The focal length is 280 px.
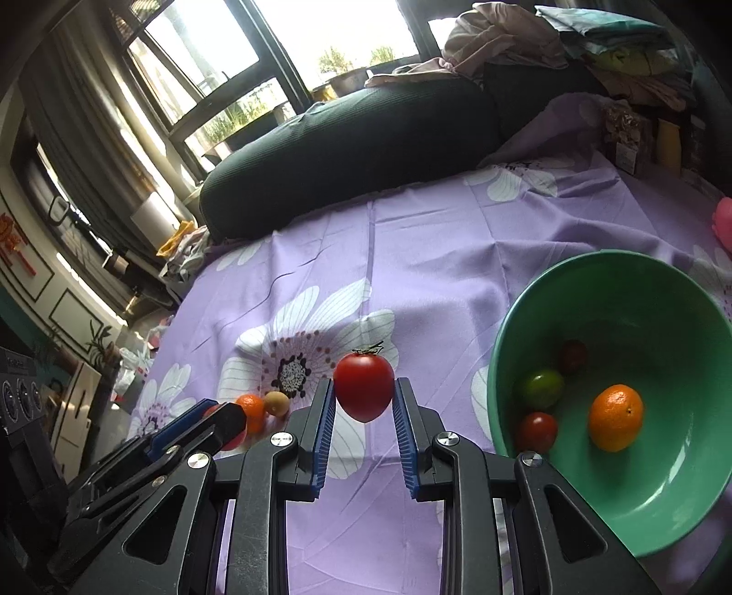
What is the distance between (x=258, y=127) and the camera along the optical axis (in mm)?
1048

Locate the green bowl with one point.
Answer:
[608,284]

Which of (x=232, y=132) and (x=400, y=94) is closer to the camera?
(x=400, y=94)

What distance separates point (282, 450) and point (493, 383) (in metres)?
0.115

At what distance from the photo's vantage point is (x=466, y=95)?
39.8cm

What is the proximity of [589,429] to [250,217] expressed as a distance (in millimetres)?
721

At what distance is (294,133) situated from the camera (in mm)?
518

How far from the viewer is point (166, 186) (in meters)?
0.974

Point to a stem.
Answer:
(370, 348)

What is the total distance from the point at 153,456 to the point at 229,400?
7.23 inches

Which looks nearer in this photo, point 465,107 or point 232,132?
point 465,107

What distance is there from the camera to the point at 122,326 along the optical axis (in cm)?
181.2

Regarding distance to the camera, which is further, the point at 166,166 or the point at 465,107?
the point at 166,166

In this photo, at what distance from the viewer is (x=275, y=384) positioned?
30.1 centimetres

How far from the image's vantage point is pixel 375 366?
0.114 m

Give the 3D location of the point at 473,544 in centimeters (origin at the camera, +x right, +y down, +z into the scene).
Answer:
(2.2, 4.7, 4.0)

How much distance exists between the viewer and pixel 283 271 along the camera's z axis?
0.428 metres

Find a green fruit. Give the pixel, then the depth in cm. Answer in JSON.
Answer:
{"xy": [541, 388], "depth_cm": 16.7}

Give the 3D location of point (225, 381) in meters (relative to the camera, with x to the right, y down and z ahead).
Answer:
(-0.168, 0.081, 0.304)

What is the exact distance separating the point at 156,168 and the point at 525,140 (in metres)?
1.423
